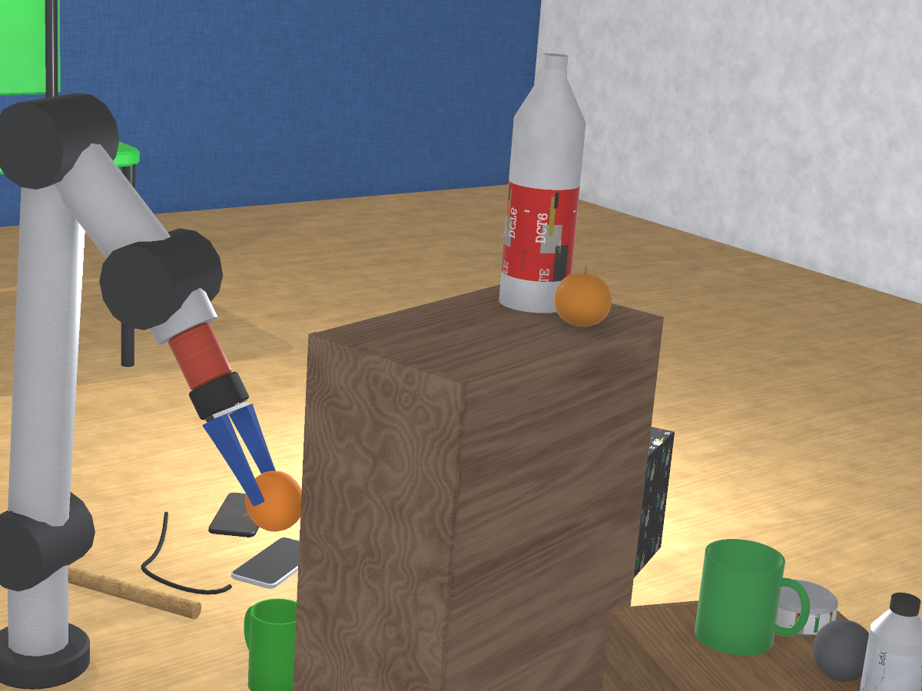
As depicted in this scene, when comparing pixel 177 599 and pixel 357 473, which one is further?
pixel 177 599

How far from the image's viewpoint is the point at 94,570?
7.598ft

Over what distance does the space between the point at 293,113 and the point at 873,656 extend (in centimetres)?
350.4

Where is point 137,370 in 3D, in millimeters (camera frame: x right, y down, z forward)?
(-679, 52, 3215)

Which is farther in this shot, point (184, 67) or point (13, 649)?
point (184, 67)

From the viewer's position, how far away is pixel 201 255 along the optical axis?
1.823 m

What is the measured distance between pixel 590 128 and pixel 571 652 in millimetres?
3461

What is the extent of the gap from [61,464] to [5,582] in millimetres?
171

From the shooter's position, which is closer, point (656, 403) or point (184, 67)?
point (656, 403)

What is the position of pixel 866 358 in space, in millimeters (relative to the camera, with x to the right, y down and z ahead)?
(974, 32, 3680)

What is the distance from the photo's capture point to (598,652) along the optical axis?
78.13 inches

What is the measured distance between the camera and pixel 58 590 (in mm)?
1981

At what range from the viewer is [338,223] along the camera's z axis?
4657 mm

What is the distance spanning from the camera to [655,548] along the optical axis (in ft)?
8.243

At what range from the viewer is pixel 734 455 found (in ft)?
9.787

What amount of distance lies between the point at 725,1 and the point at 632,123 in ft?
1.800

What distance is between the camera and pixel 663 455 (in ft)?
8.021
